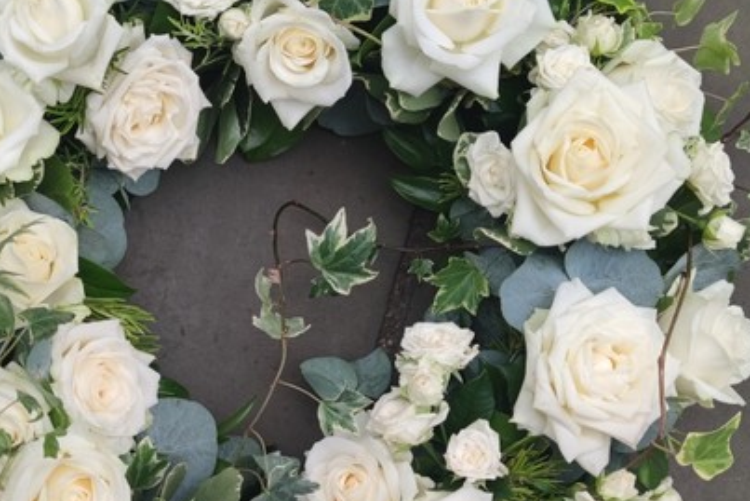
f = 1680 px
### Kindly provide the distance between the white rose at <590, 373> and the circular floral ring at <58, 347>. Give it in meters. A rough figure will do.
roughly 0.25 meters

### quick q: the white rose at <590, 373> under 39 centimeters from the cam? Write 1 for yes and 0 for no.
0

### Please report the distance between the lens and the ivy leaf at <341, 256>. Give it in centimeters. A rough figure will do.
roughly 82 centimeters

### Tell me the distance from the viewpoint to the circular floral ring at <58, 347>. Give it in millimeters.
roughly 797 millimeters

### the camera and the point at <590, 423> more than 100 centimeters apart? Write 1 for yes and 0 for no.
0

